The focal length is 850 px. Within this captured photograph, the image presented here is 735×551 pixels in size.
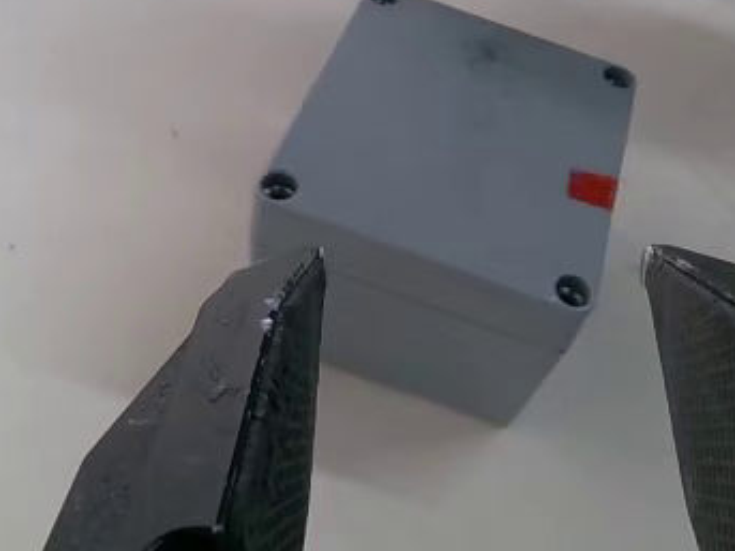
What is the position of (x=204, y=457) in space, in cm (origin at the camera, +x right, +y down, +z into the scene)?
(-1.2, 1.3, 6.4)

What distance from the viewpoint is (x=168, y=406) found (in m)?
0.069

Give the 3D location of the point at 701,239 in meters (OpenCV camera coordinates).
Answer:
(0.101, -0.011, 0.251)

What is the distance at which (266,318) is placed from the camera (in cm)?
7.6

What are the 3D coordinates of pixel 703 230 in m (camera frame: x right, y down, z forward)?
(0.102, -0.014, 0.252)

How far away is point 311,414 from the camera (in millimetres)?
87

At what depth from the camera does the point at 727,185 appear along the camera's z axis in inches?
10.42

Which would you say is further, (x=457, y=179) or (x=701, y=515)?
(x=457, y=179)

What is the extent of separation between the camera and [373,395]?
0.211 m

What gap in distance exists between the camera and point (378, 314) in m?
0.185

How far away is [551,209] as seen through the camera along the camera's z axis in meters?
0.176

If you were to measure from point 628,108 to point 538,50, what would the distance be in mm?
26

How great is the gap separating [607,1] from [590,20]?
0.015m

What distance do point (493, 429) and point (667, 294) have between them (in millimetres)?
123

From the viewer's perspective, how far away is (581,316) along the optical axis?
0.164 m

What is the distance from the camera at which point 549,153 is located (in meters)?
0.185

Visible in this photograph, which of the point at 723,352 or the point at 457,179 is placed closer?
the point at 723,352

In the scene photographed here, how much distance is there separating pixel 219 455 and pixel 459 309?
114 millimetres

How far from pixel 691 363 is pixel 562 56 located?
0.133 metres

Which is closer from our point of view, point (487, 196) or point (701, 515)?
point (701, 515)
